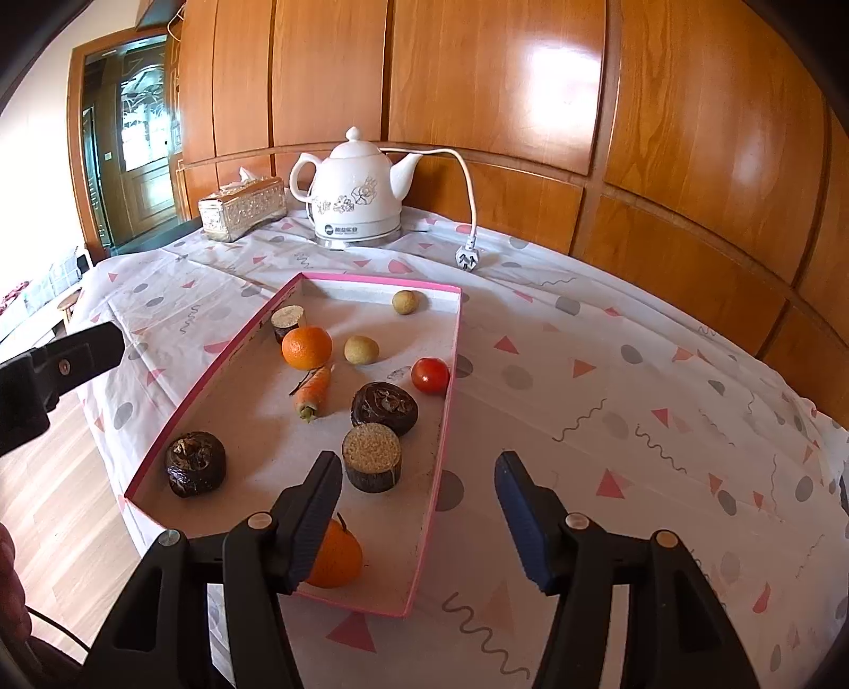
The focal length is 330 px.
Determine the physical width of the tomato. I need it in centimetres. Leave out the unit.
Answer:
2.9
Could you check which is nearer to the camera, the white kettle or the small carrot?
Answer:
small carrot
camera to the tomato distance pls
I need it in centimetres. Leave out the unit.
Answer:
24.2
